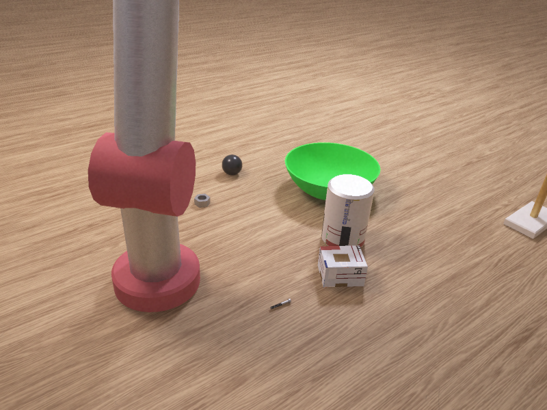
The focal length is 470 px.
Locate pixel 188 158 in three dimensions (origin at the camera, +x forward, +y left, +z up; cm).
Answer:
(60.3, 10.8, 5.9)

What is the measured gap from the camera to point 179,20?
2121 mm

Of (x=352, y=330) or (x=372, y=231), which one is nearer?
(x=352, y=330)

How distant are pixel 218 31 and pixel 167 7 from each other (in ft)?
5.072

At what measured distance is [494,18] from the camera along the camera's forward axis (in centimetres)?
247.3

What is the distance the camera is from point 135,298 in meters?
0.640

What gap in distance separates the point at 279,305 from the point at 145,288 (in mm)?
187

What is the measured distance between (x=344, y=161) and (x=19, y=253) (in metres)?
0.625

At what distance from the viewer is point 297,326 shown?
2.124ft

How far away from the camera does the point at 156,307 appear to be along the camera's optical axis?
2.125 ft

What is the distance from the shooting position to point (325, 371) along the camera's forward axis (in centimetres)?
58.8

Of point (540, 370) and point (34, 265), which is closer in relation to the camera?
point (540, 370)

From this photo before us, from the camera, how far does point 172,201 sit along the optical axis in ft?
1.859

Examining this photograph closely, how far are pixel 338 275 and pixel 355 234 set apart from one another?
0.092 meters

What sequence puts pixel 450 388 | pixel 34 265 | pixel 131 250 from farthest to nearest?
pixel 34 265 → pixel 131 250 → pixel 450 388

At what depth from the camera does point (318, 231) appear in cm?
83.3

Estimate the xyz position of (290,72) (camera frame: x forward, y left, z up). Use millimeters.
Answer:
(1573, -56, 441)

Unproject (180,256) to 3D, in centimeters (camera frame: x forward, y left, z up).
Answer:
(70.5, 13.8, -7.7)

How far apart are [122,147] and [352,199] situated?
348mm

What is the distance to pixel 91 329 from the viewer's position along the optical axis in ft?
2.054

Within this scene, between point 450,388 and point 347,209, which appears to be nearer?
point 450,388

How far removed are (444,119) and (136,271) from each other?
970 millimetres

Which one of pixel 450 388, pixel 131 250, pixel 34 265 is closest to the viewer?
pixel 450 388
